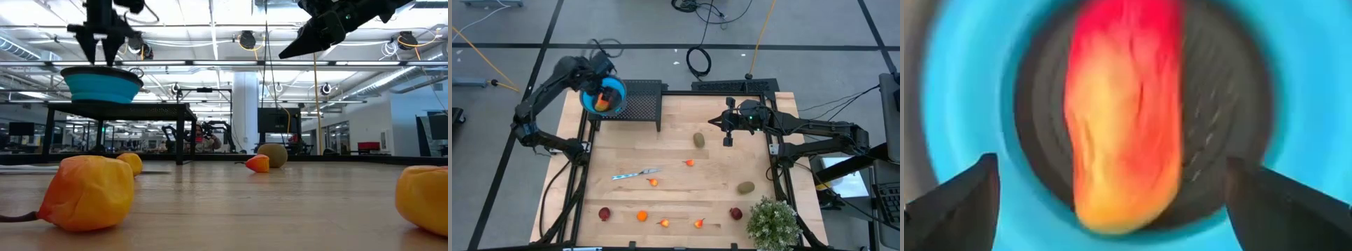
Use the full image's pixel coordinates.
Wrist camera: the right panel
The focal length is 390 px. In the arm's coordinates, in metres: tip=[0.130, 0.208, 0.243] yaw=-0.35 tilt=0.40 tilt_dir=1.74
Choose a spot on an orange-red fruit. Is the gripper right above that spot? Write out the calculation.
Orange-red fruit: pixel (1125, 104)
Spot straight below the gripper: (1128, 144)
Gap right in the picture: about -0.001 m
Gap up in the picture: about 0.018 m
Picture right, in the arm's axes = (cos(yaw), sin(yaw)) = (cos(-0.35), sin(-0.35)) = (0.939, -0.343)
Picture up, in the arm's axes = (-sin(yaw), cos(yaw)) = (0.343, 0.939)
Move = gap right * picture right + gap up * picture up = -0.001 * (0.939, -0.343) + 0.018 * (0.343, 0.939) = (0.005, 0.017) m
New position = tip + move = (0.130, 0.208) + (0.005, 0.017) = (0.135, 0.225) m
Distance to move = sqrt(0.005^2 + 0.017^2) = 0.018 m
Lined up (within 0.02 m)? 0.018 < 0.02, so yes
